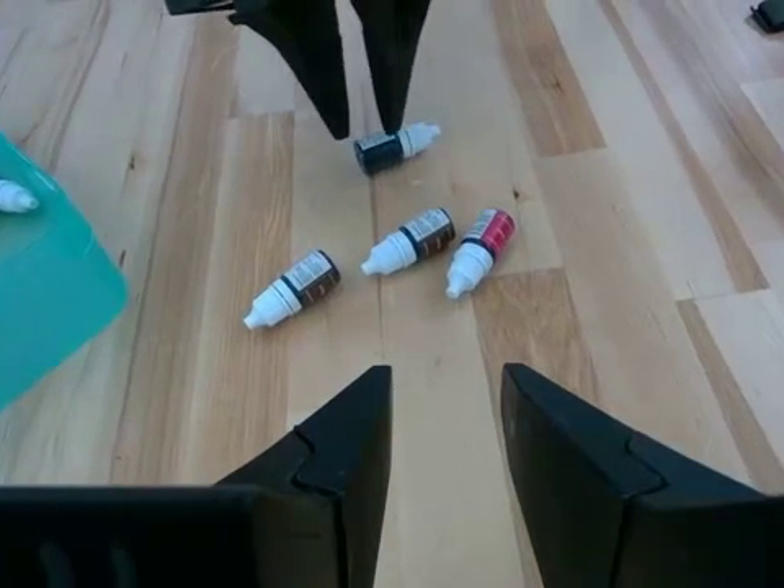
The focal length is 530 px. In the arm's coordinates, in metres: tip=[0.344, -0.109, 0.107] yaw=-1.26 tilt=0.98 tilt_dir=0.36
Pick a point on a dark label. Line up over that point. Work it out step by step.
Dark label: pixel (312, 276)
Going straight down, the gripper lands at: (452, 522)
Gap right in the picture ≈ -0.058 m
Gap up in the picture ≈ 0.103 m
Picture right, in the arm's axes = (cos(yaw), sin(yaw)) = (cos(-1.26), sin(-1.26)) = (0.306, -0.952)
Picture up, in the arm's axes = (-sin(yaw), cos(yaw)) = (0.952, 0.306)
Move = gap right × picture right + gap up × picture up = -0.058 × (0.306, -0.952) + 0.103 × (0.952, 0.306) = (0.080, 0.087) m
Target = tip + move = (0.344, -0.109) + (0.080, 0.087) = (0.424, -0.022) m
Length of the move = √(0.080² + 0.087²) = 0.118 m
Already lined up (within 0.02 m)? 0.118 ≥ 0.02, so no
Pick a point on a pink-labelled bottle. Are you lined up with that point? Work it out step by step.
Pink-labelled bottle: pixel (487, 239)
Going straight down, the gripper lands at: (452, 522)
Gap right in the picture ≈ 0.023 m
Gap up in the picture ≈ 0.117 m
Picture right, in the arm's axes = (cos(yaw), sin(yaw)) = (cos(-1.26), sin(-1.26)) = (0.306, -0.952)
Picture up, in the arm's axes = (-sin(yaw), cos(yaw)) = (0.952, 0.306)
Move = gap right × picture right + gap up × picture up = 0.023 × (0.306, -0.952) + 0.117 × (0.952, 0.306) = (0.118, 0.014) m
Target = tip + move = (0.344, -0.109) + (0.118, 0.014) = (0.462, -0.095) m
Length of the move = √(0.118² + 0.014²) = 0.119 m
Lined up (within 0.02 m)? 0.119 ≥ 0.02, so no
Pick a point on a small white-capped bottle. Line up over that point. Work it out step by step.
Small white-capped bottle: pixel (425, 236)
Going straight down, the gripper lands at: (452, 522)
Gap right in the picture ≈ -0.006 m
Gap up in the picture ≈ 0.123 m
Picture right, in the arm's axes = (cos(yaw), sin(yaw)) = (cos(-1.26), sin(-1.26)) = (0.306, -0.952)
Picture up, in the arm's axes = (-sin(yaw), cos(yaw)) = (0.952, 0.306)
Move = gap right × picture right + gap up × picture up = -0.006 × (0.306, -0.952) + 0.123 × (0.952, 0.306) = (0.115, 0.043) m
Target = tip + move = (0.344, -0.109) + (0.115, 0.043) = (0.459, -0.066) m
Length of the move = √(0.115² + 0.043²) = 0.123 m
Already lined up (within 0.02 m)? 0.123 ≥ 0.02, so no
